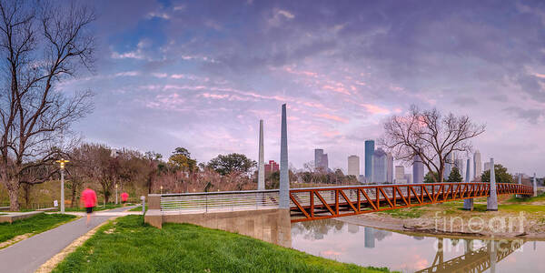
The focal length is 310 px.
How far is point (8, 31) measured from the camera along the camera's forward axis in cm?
2308

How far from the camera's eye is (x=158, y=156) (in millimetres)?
71438

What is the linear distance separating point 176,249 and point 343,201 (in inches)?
642

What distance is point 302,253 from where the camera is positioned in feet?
40.8

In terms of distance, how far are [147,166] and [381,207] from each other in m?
48.5

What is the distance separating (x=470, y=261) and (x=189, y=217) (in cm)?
1986

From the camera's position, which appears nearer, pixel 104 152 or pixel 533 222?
pixel 533 222

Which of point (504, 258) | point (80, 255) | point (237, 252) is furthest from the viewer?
point (504, 258)

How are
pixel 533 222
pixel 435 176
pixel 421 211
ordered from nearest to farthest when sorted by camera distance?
pixel 533 222
pixel 421 211
pixel 435 176

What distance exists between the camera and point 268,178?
256ft

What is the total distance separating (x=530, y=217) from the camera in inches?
1320

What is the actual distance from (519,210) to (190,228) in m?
41.9

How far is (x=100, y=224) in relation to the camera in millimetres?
15484

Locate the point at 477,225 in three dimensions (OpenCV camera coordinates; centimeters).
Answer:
(2225, 962, 3356)

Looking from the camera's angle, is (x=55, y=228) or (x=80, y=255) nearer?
(x=80, y=255)

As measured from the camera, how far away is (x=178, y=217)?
14.9 meters

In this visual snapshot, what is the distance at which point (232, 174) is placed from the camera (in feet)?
215

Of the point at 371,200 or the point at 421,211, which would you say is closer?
the point at 371,200

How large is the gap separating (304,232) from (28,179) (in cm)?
2851

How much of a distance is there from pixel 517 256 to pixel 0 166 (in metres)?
40.4

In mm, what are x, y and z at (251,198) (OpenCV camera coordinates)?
(-1211, 3531, 17531)

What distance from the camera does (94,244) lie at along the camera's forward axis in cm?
997

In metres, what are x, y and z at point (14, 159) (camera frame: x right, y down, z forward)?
(-22.82, 2.05, 27.38)
